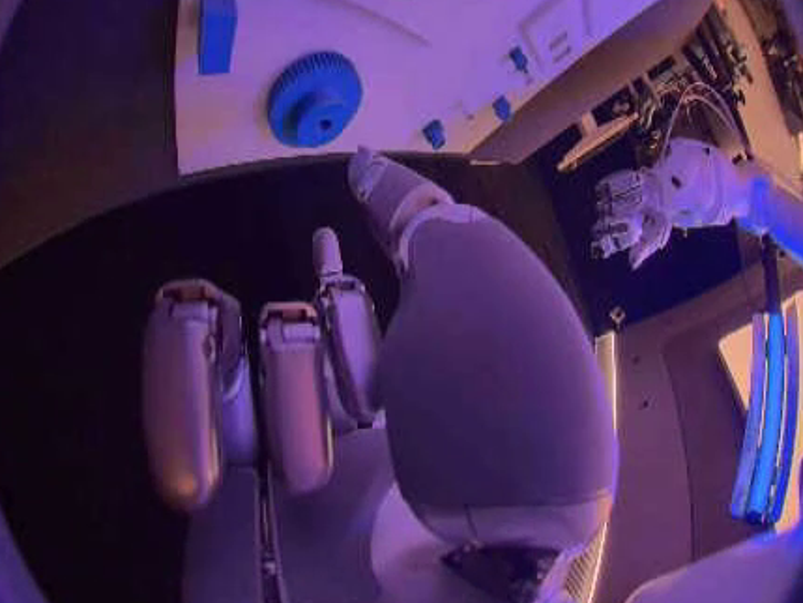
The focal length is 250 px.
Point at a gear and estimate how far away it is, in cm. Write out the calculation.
Location: (315, 98)
Edge pixels: (314, 55), (314, 147)
Span in pixels = 147 − 55 = 92 px
Actual span ≈ 4.7 cm
Distance = focal length × actual span ÷ span in pixels = 250 × 4.7 ÷ 92 = 12.8 cm
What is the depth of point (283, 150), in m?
0.17
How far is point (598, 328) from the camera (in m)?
2.10
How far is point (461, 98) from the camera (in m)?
0.22
